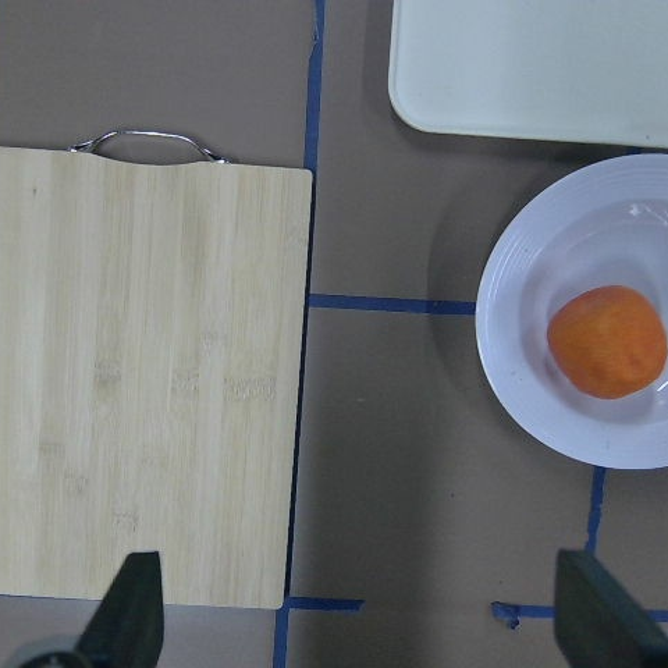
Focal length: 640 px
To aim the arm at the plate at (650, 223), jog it 24.0 cm right and 10.6 cm up.
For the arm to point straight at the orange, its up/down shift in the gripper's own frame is 2.6 cm up.
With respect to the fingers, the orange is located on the right.
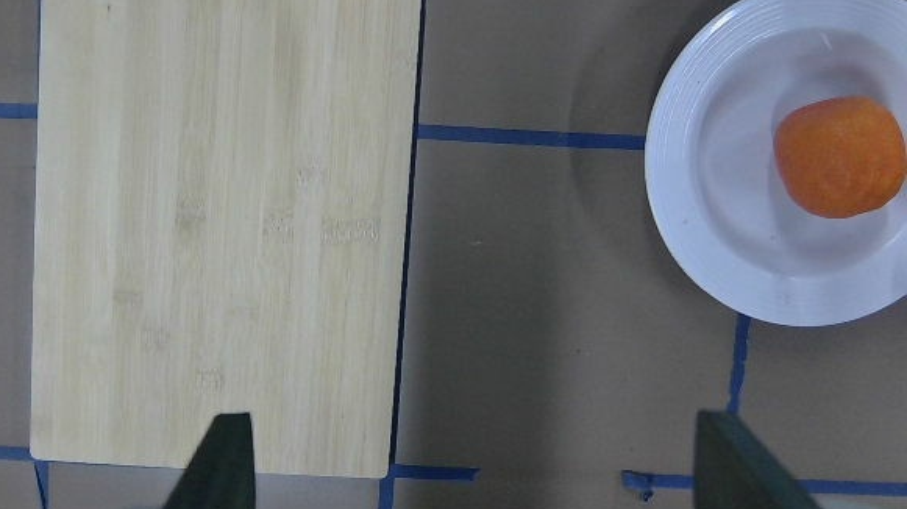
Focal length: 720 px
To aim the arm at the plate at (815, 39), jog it 24.6 cm right and 10.9 cm up.
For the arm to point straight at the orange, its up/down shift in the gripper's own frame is 4.4 cm up.
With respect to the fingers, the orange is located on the right.
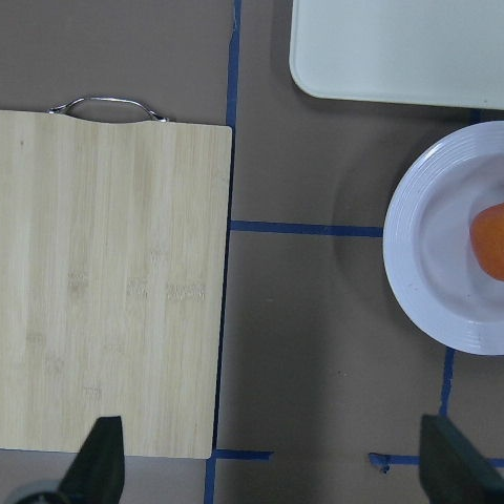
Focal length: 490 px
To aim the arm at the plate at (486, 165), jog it 23.3 cm right and 10.9 cm up.
